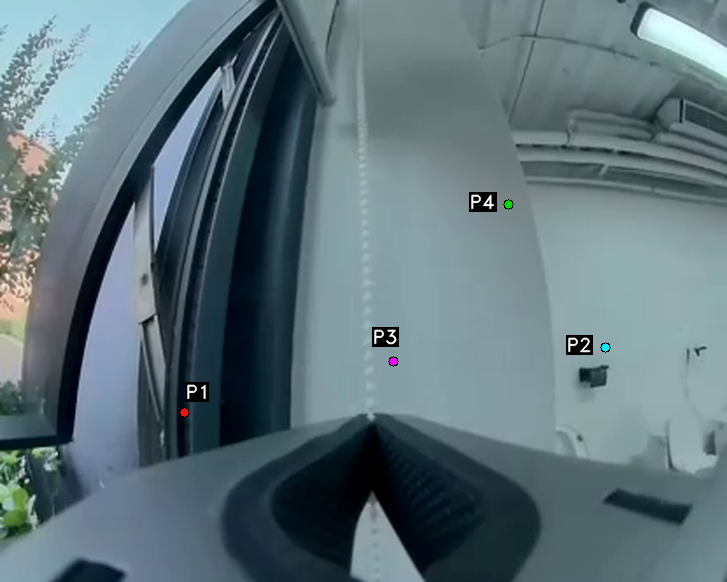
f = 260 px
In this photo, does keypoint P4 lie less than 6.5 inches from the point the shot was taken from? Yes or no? no
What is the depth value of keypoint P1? Looks like 6.2 inches.
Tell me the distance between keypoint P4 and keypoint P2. My estimate is 81.7 inches.
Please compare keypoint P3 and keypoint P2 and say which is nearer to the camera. I'd say keypoint P3.
